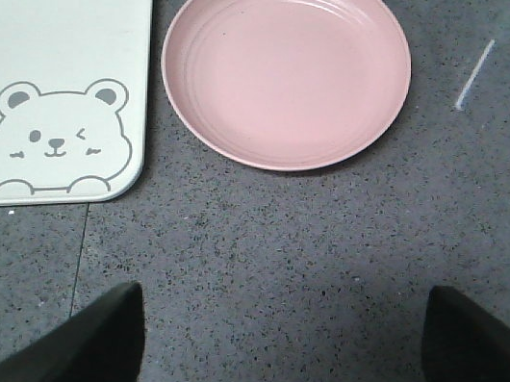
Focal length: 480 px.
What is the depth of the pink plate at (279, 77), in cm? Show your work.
Actual size ≈ 19.4 cm
Edge pixels: (164, 77), (409, 77)
Size in the image = 409 - 164 = 245 px
Depth = focal length · actual size / size in the image = 480 · 19.4 / 245 = 38.0 cm
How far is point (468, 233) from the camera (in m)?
0.362
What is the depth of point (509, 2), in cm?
44.8
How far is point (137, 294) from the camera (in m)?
0.112
